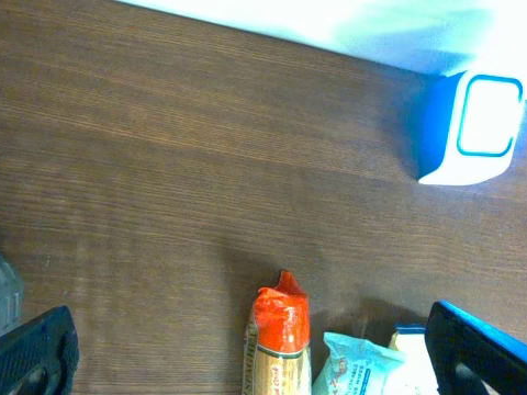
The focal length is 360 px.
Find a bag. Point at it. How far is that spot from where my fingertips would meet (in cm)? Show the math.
Where the fingertips would meet: at (250, 324), depth ≈ 9.5 cm
Bag: at (278, 333), depth ≈ 33.2 cm
Forward = object depth − fingertip depth = 33.2 − 9.5 = 23.7 cm
Right of the fingertips ≈ 2.3 cm
Down from the fingertips ≈ 9.2 cm
Total distance = √(forward² + right² + down²) = √(23.7² + 2.3² + 9.2²) = 25.5 cm
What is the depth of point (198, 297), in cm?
37.7
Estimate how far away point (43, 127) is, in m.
0.363
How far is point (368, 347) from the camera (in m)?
0.380
